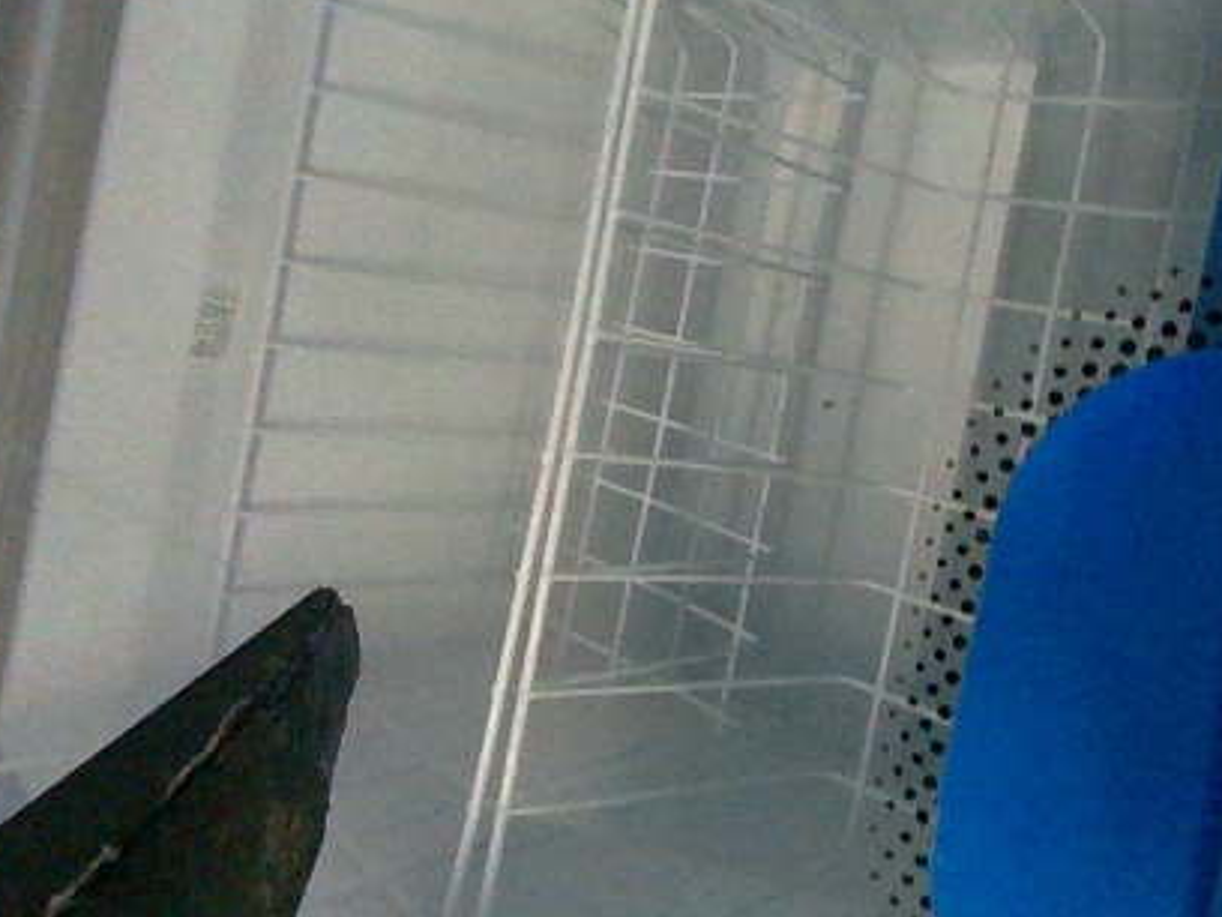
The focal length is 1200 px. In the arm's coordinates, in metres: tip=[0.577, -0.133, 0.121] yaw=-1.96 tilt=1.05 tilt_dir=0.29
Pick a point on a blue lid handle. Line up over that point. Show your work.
Blue lid handle: pixel (1172, 699)
Where the gripper would land: (1021, 642)
Gap right in the picture ≈ 0.015 m
Gap up in the picture ≈ -0.005 m
Picture right, in the arm's axes = (cos(yaw), sin(yaw)) = (cos(-1.96), sin(-1.96)) = (-0.379, -0.925)
Picture up, in the arm's axes = (-sin(yaw), cos(yaw)) = (0.925, -0.379)
Move = gap right × picture right + gap up × picture up = 0.015 × (-0.379, -0.925) + (-0.005) × (0.925, -0.379) = (-0.010, -0.012) m
Goal = tip + move = (0.577, -0.133) + (-0.010, -0.012) = (0.567, -0.145) m
Distance to move = √((-0.010)² + (-0.012)²) = 0.016 m
Lined up before the move (within 0.02 m)? 0.016 < 0.02, so yes
